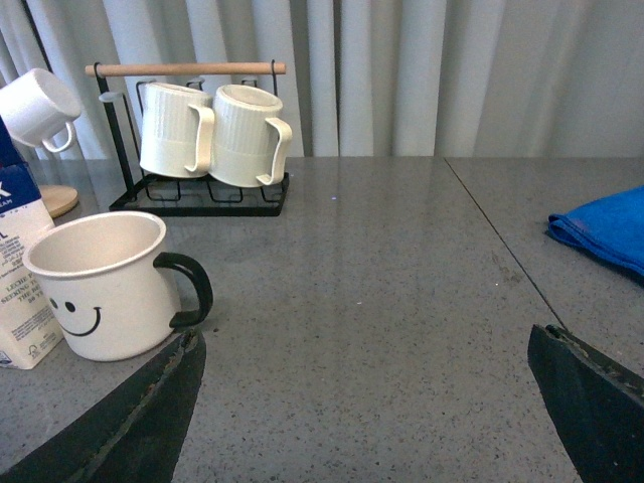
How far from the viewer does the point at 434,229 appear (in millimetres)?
481

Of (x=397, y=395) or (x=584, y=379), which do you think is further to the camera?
(x=397, y=395)

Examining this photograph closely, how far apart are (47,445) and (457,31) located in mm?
737

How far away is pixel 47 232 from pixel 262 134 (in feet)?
0.759

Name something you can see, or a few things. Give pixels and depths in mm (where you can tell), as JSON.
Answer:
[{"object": "black wire rack", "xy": [200, 196]}, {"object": "cup", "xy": [102, 288], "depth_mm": 264}, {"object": "blue cloth", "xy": [604, 230], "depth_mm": 426}]

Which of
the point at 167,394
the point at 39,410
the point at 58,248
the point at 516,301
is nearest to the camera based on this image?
the point at 167,394

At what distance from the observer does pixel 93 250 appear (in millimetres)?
328

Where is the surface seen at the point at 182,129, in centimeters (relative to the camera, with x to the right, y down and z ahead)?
(-15.8, -13.3, 45.1)

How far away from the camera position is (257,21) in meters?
0.638

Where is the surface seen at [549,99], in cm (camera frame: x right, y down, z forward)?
(39.9, -25.9, 69.7)

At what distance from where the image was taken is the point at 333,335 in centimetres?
32.6

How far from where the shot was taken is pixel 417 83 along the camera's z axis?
2.196 ft

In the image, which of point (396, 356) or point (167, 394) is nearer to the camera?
point (167, 394)

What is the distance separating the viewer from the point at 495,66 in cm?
66.4

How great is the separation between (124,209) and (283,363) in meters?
0.364

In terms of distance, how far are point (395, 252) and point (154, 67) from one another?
1.214 feet

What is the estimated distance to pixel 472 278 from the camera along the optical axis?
392mm

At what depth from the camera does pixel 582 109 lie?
70.3cm
